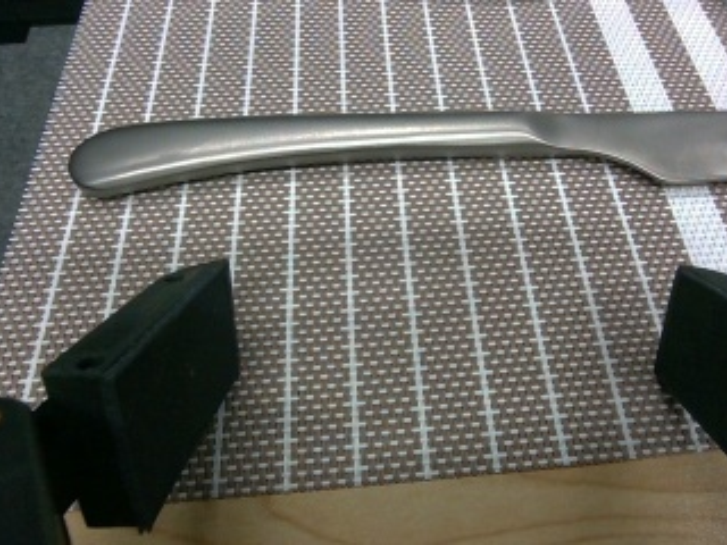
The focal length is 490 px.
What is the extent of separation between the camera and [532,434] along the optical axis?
90 millimetres

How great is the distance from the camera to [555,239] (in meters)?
0.108

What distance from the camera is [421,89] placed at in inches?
5.11

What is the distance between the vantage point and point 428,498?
8.7cm

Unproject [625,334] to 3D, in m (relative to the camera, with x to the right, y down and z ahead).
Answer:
(0.054, 0.013, 0.097)

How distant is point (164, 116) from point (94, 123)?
0.70 inches

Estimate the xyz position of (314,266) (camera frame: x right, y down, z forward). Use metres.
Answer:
(-0.010, -0.001, 0.108)

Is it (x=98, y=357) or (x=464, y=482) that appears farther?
(x=464, y=482)

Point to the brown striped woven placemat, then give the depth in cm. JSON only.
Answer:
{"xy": [421, 341], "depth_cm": 10.0}

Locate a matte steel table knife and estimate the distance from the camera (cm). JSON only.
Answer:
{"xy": [466, 141], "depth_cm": 11.6}

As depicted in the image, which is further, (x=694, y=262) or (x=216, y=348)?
(x=694, y=262)

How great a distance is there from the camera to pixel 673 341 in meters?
0.080

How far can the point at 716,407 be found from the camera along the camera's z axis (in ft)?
0.232

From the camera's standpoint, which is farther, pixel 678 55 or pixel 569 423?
pixel 678 55

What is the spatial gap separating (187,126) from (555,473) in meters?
0.110

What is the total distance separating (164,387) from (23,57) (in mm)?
1196

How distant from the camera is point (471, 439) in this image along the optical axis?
91 mm

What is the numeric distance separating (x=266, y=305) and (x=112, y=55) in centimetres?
9.1

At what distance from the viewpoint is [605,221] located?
0.109 meters
